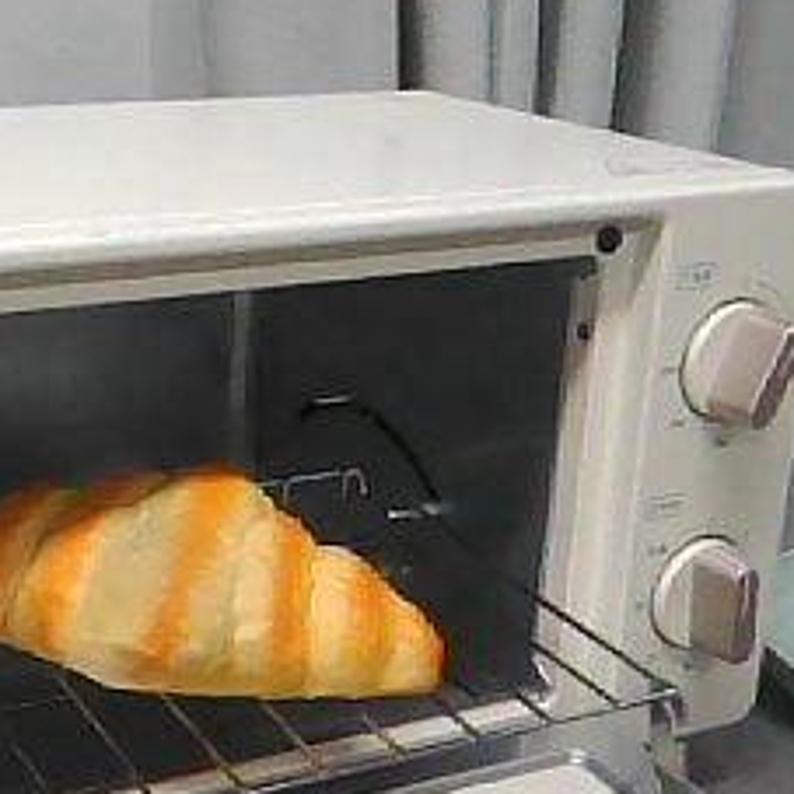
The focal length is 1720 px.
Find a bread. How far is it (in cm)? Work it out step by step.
Position in the image: (148, 582)
Edge pixels: (159, 689), (168, 476)
Size in pixels = sqrt((168 - 159)^2 + (689 - 476)^2) = 213 px
True size ≈ 5.9 cm
Distance = focal length * true size / size in pixels = 1720 * 5.9 / 213 = 47.6 cm
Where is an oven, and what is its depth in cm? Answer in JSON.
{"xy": [491, 341], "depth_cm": 55.0}
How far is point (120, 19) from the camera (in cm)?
69.7
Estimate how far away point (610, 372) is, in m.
0.492
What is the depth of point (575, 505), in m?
0.512
